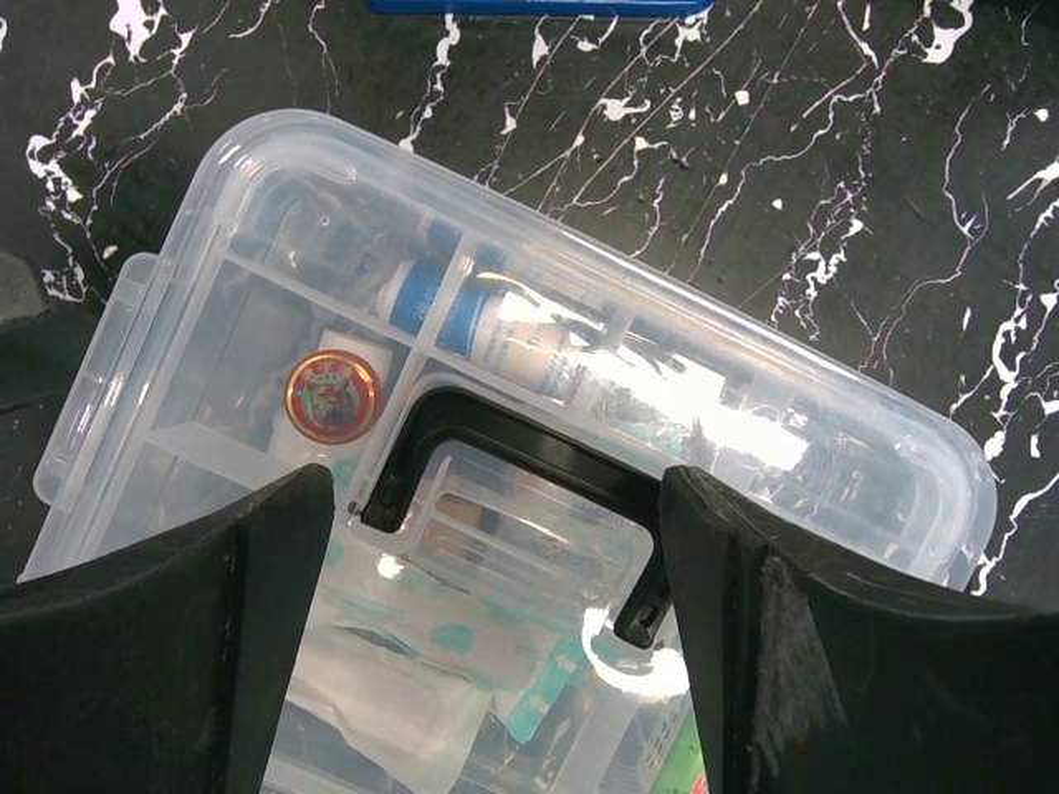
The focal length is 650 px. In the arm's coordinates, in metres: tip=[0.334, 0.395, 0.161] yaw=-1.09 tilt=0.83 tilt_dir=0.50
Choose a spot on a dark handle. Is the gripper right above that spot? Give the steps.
Dark handle: pixel (447, 414)
Where the gripper would land: (496, 470)
Offset right in the image ≈ -0.012 m
Offset up in the image ≈ 0.014 m
Image right, in the arm's axes = (cos(yaw), sin(yaw)) = (cos(-1.09), sin(-1.09)) = (0.462, -0.887)
Image up, in the arm's axes = (-sin(yaw), cos(yaw)) = (0.887, 0.462)
Move = offset right * image right + offset up * image up = -0.012 * (0.462, -0.887) + 0.014 * (0.887, 0.462) = (0.007, 0.017) m
Target = tip + move = (0.334, 0.395) + (0.007, 0.017) = (0.341, 0.412) m
Length of the move = sqrt(0.007^2 + 0.017^2) = 0.018 m
Lined up (within 0.02 m)? 0.018 < 0.02, so yes
